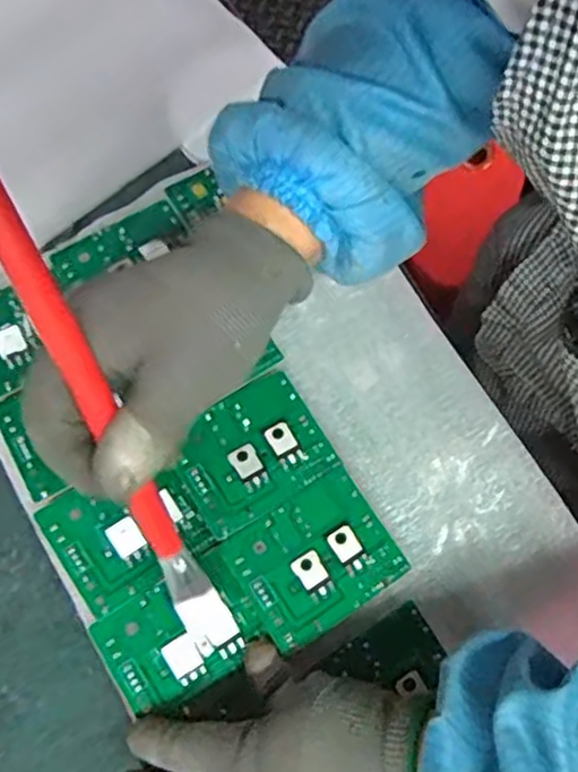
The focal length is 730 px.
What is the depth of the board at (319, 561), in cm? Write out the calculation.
Endpoints: (233, 614), (377, 516)
True span ≈ 9.7 cm
Apparent span = √((377 − 233)² + (614 − 516)²) = 174 px
Depth = focal length × true span ÷ apparent span = 730 × 9.7 ÷ 174 = 40.7 cm
